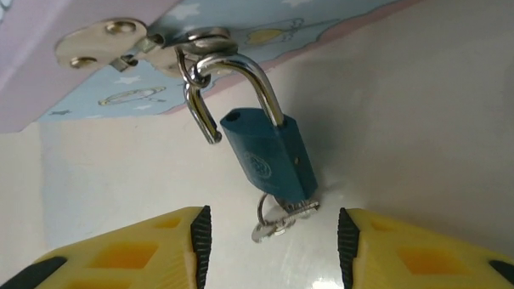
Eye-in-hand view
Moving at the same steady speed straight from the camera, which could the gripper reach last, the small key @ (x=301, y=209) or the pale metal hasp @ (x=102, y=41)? The small key.
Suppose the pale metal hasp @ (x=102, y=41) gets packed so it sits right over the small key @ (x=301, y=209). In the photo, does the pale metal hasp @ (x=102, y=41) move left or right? Right.
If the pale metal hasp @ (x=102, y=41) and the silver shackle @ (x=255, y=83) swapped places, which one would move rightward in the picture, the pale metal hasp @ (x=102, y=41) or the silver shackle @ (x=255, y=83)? The pale metal hasp.
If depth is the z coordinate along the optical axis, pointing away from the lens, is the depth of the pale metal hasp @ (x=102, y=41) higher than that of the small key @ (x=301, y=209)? No.
